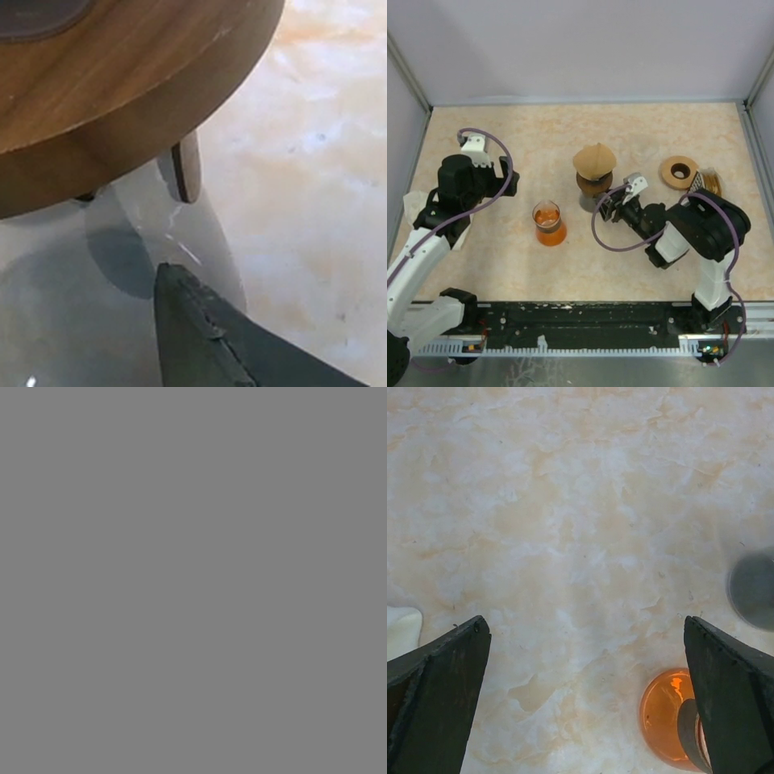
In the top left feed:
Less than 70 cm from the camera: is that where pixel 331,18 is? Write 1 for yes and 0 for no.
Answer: 1
